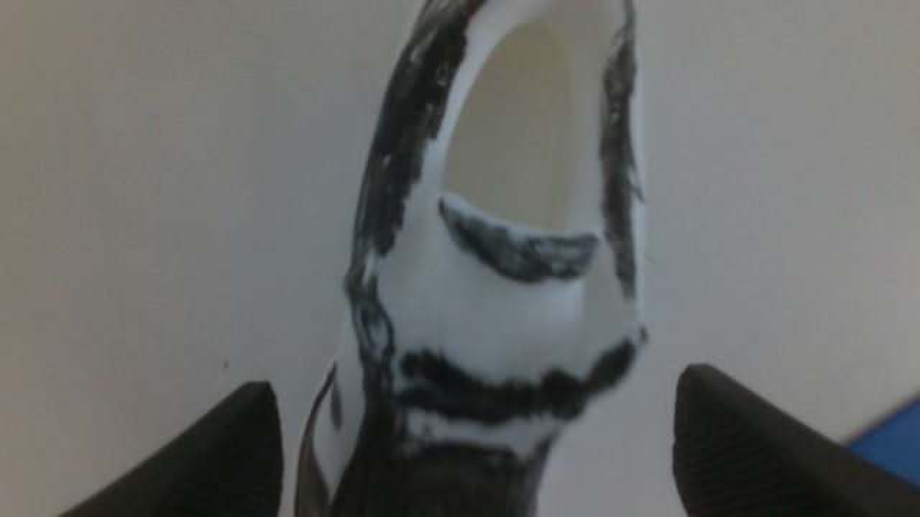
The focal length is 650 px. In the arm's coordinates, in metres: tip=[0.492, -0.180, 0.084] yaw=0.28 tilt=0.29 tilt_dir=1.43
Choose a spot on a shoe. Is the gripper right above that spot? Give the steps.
Shoe: pixel (489, 287)
Spot straight below the gripper: (481, 428)
Error right in the picture ≈ 0.003 m
Error up in the picture ≈ 0.025 m
Picture right, in the arm's axes = (cos(yaw), sin(yaw)) = (cos(0.28), sin(0.28)) = (0.961, 0.276)
Picture up, in the arm's axes = (-sin(yaw), cos(yaw)) = (-0.276, 0.961)
Move = error right × picture right + error up × picture up = 0.003 × (0.961, 0.276) + 0.025 × (-0.276, 0.961) = (-0.004, 0.025) m
Target = tip + move = (0.492, -0.180) + (-0.004, 0.025) = (0.488, -0.155) m
Distance to move = √((-0.004)² + 0.025²) = 0.025 m
Lined up (within 0.02 m)? 0.025 ≥ 0.02, so no
